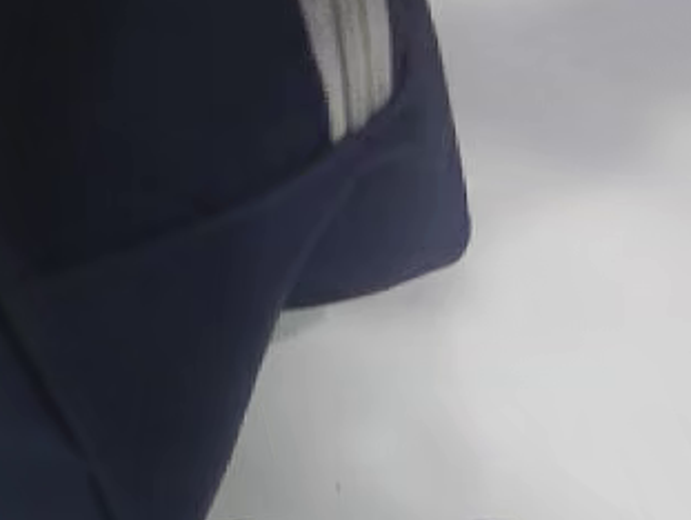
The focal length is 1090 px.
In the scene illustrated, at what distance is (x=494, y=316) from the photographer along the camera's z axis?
299mm

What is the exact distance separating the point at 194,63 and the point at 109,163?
15 millimetres

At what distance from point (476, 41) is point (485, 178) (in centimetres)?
5.7

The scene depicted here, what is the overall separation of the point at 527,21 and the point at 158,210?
0.839 ft

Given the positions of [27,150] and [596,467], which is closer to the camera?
[27,150]

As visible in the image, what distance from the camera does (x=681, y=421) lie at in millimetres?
280

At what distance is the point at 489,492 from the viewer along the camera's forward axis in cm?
26.8

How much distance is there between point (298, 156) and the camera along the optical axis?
5.59 inches

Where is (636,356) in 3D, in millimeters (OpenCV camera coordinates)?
(78, 26, 292)

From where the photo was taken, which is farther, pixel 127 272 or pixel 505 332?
pixel 505 332

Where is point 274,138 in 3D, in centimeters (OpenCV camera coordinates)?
(-0.9, -1.5, 13.8)

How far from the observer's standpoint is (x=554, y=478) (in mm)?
271

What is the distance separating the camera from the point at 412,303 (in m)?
0.30

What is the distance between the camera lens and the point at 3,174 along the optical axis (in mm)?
117

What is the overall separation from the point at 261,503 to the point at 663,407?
107 millimetres

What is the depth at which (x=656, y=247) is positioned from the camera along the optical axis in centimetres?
31.3

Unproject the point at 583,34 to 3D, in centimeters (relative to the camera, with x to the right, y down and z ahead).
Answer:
(7.7, -7.3, 36.1)

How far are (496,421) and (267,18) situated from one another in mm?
175

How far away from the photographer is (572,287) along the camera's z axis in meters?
0.30

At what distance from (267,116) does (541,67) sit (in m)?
0.23
